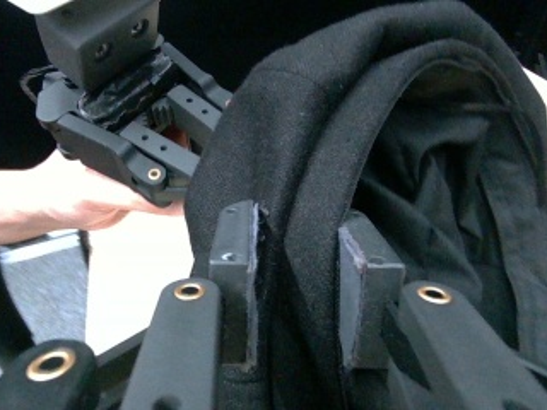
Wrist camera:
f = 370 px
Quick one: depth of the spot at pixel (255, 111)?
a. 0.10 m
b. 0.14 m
a
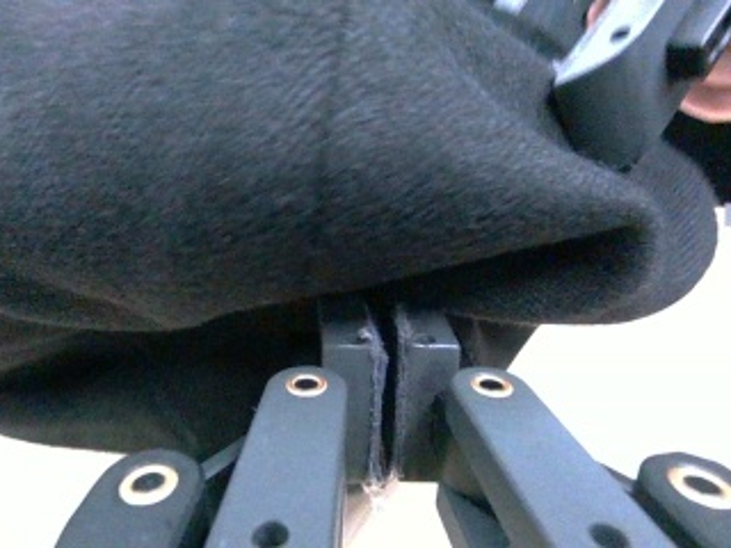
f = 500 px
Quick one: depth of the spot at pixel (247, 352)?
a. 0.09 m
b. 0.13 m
b
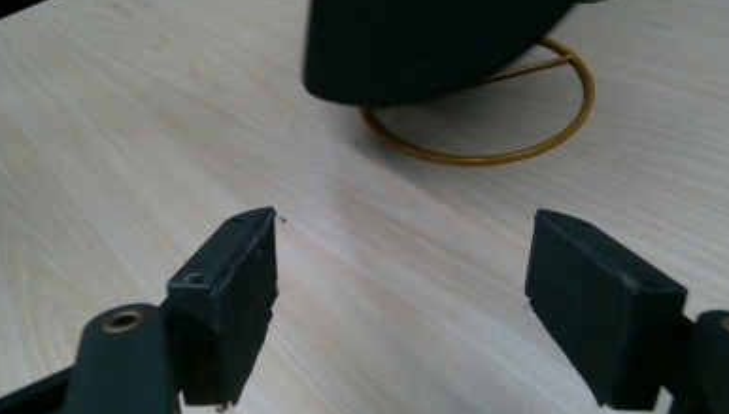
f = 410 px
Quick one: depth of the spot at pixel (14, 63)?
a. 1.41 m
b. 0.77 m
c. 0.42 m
c
